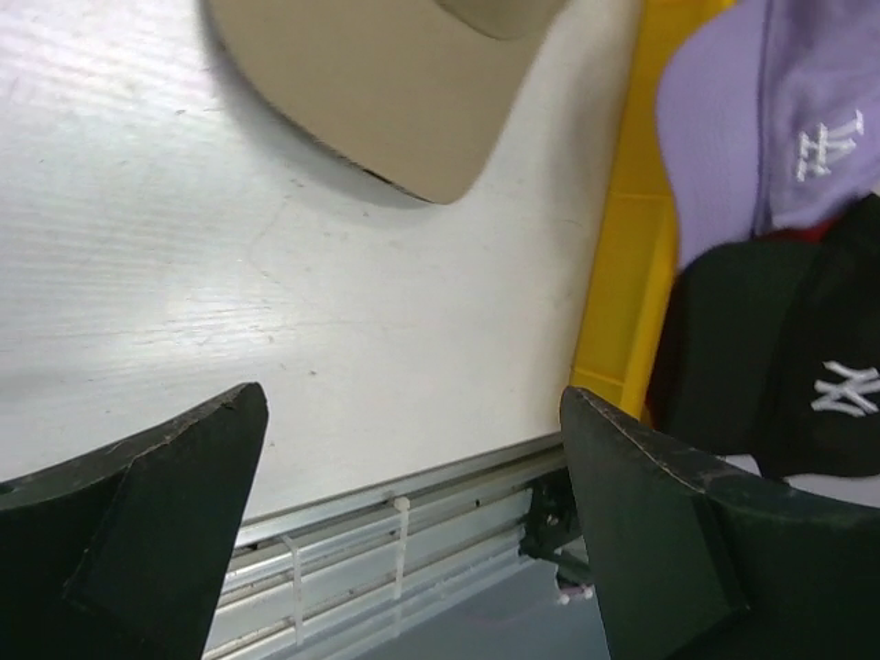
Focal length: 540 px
Query: Ignoring left-right and up-down, how far ahead of the fingers along the tool axis is the lavender hat at 767,96, in centimetres? Tell me briefly.
Result: Something like 22.0 centimetres.
Query: Test item: indicate whether the black hat at 767,356 is located left or right of the gripper. Tell me briefly.
Result: The black hat at 767,356? right.
Query: distance left right from fingers to the tan cap, in centimetres? Tell me briefly.
Result: 0.6 centimetres to the left, approximately.
Query: What's the distance to the brim at 707,95 from the camera position, in centimetres? Tell me briefly.
Result: Roughly 29.9 centimetres from the viewpoint.
Query: How far laterally do the gripper fingers have to travel to be aligned with the lavender hat at 767,96, in centimetres? Tell me briefly.
Result: From here, 19.8 centimetres to the right.
Query: can u tell if the brim at 707,95 is left or right of gripper
Tell me briefly.
Result: The brim at 707,95? right.
Query: Along the line the hand is pointing, how far ahead of the fingertips does the tan cap lie, in centimetres? Tell me briefly.
Result: 14.4 centimetres forward.
